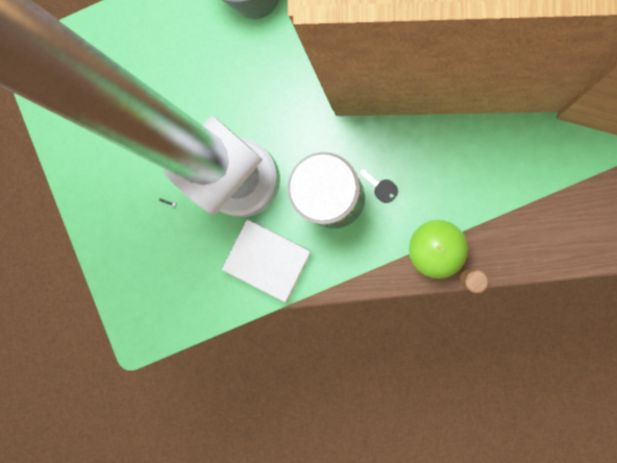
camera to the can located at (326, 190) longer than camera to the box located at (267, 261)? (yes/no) no
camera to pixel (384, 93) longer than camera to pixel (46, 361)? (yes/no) no
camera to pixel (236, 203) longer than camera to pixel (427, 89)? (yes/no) yes
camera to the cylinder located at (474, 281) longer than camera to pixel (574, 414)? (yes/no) no
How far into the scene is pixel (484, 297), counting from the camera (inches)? 63.8 inches
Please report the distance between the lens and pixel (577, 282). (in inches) 62.8 inches
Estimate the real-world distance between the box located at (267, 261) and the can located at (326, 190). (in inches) 5.5 inches
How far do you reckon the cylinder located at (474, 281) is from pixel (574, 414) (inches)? 42.2 inches
